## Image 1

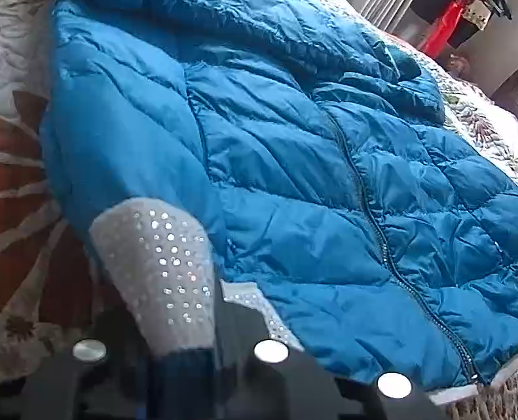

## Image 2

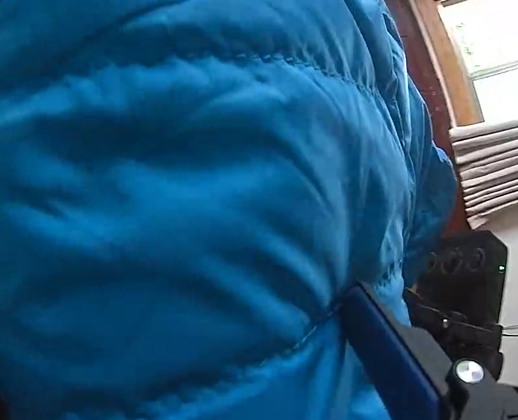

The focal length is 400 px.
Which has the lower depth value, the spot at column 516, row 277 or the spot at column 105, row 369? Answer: spot at column 105, row 369
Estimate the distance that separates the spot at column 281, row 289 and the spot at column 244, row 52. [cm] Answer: 4.9
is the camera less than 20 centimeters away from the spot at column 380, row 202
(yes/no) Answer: Yes
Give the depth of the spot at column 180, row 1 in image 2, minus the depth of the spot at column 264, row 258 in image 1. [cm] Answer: -14.3
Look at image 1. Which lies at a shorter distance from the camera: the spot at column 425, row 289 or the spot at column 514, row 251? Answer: spot at column 425, row 289
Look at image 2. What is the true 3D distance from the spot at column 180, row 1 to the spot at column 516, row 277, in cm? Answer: 260.4
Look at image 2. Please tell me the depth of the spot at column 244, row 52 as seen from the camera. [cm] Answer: 7.9
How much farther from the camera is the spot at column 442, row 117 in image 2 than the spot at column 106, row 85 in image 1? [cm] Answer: 199.0
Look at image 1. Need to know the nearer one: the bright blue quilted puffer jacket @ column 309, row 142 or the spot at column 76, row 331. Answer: spot at column 76, row 331
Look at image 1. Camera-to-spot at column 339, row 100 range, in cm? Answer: 38.3
